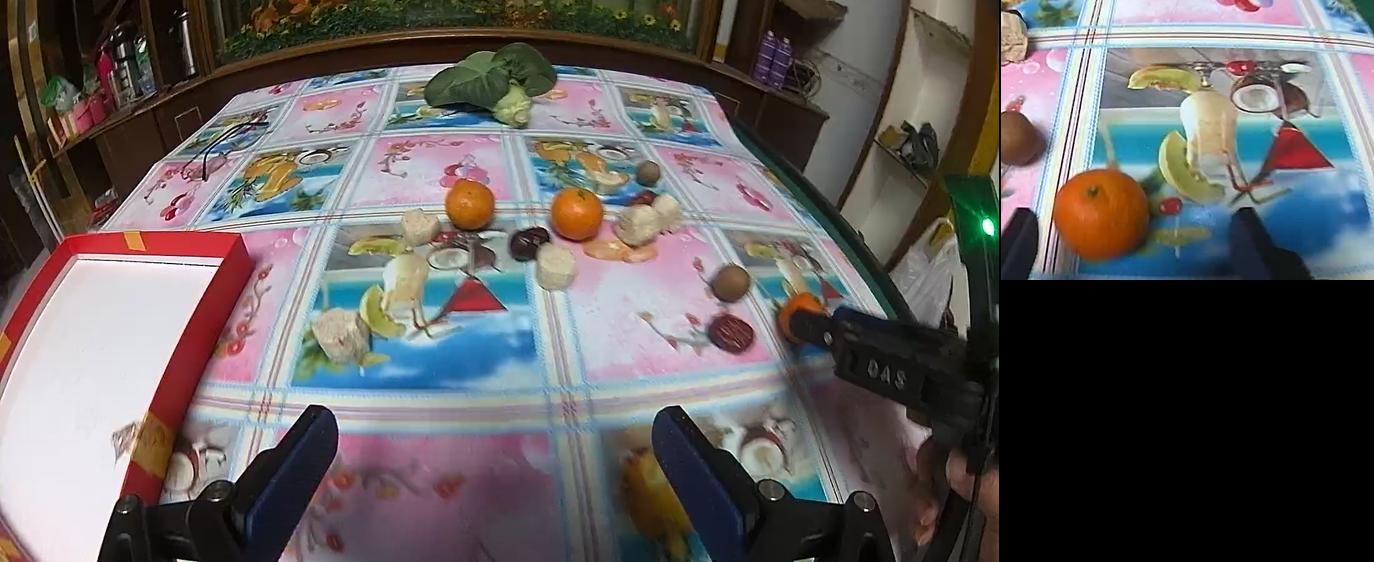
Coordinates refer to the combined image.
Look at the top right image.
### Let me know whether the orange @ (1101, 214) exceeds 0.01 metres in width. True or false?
true

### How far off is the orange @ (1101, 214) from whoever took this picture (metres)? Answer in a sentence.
From the viewpoint of this photo, the orange @ (1101, 214) is 0.119 metres away.

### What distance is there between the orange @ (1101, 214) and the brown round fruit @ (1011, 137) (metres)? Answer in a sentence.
In the real scene, the orange @ (1101, 214) and the brown round fruit @ (1011, 137) are separated by 0.058 metres, point to point.

